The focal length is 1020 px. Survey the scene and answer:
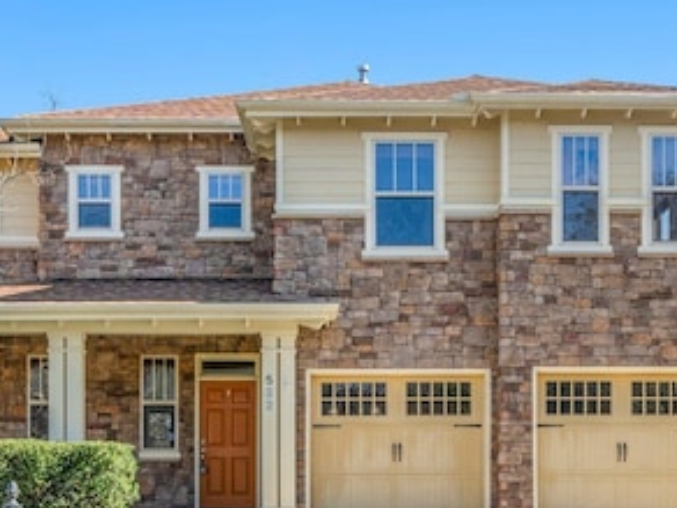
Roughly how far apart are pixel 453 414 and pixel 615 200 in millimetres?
3757

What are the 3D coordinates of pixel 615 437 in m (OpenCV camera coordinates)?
(3.93, 2.59, 14.12)

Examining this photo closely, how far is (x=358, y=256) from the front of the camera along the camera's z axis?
14411 mm

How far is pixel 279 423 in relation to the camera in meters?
13.5

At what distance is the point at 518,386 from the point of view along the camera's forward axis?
1386 cm

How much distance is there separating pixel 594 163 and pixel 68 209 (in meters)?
7.95

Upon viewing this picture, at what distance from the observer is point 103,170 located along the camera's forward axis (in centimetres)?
1604

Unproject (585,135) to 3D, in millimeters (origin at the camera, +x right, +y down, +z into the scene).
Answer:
(3447, -1639, 14279)

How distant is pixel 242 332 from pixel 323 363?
124cm

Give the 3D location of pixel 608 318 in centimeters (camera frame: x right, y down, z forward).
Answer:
(375, 90, 1398)

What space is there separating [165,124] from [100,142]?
1.10m

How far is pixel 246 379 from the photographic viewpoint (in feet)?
49.7

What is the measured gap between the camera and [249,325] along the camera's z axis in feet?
44.5

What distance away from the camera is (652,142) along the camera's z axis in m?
14.3

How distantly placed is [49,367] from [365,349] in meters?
4.30

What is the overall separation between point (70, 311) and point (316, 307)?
3.20 meters

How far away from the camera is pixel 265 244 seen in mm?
15806

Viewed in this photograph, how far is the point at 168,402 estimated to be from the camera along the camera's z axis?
15170 mm
